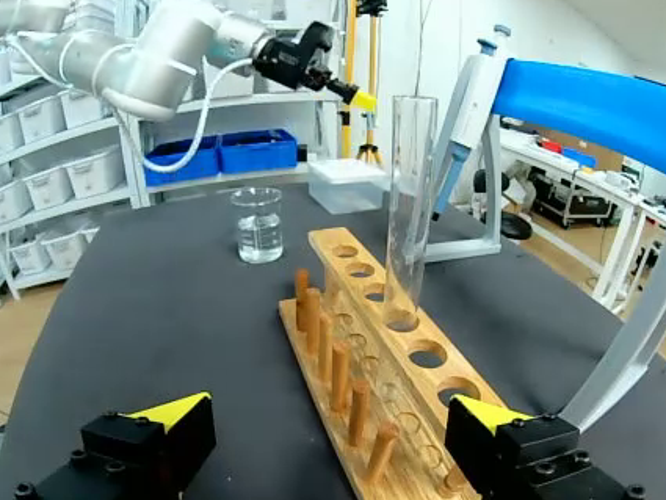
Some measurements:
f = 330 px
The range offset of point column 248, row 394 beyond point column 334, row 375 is 43 millimetres.
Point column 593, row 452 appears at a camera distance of 162 millimetres.
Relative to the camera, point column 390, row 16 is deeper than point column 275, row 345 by 1750 millimetres.
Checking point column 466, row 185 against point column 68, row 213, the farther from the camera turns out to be point column 466, row 185.
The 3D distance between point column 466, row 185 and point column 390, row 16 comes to 1638 millimetres.
